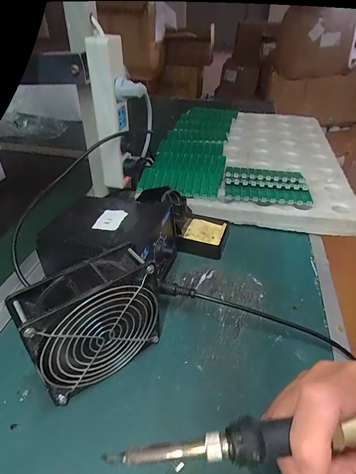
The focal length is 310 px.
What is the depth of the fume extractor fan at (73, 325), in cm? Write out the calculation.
Opposite edges: (20, 337), (155, 269)
Real size ≈ 14.2 cm
Size in pixels = sqrt((155 - 20)^2 + (337 - 269)^2) = 151 px
Depth = focal length * real size / size in pixels = 310 * 14.2 / 151 = 29.2 cm
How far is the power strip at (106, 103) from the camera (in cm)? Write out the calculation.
Opposite edges: (101, 35), (122, 188)
Real size ≈ 24.3 cm
Size in pixels = sqrt((122 - 101)^2 + (188 - 35)^2) = 154 px
Depth = focal length * real size / size in pixels = 310 * 24.3 / 154 = 48.9 cm
